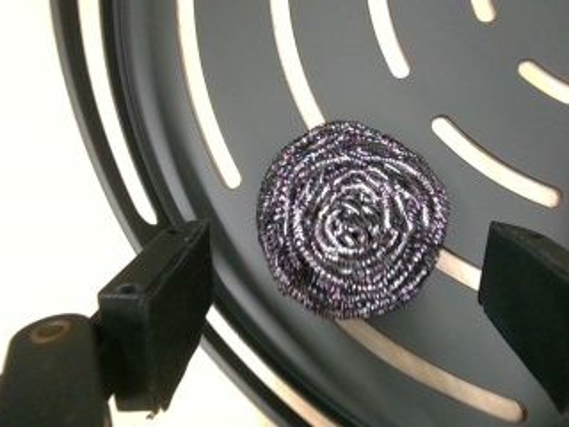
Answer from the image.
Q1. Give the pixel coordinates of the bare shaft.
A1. Can't see any bare shaft

Q2. Does the spot at pixel 511,86 lie beyond 200 millimeters of the camera? (yes/no)
A2. No

Q3. Point to a round steel-wool scourer, then give the depth in millimeters.
A3. 352,217, 110 millimeters

Q4. What's the length of the vector from the spot at pixel 41,22 to the spot at pixel 207,162?
A4. About 100 millimeters

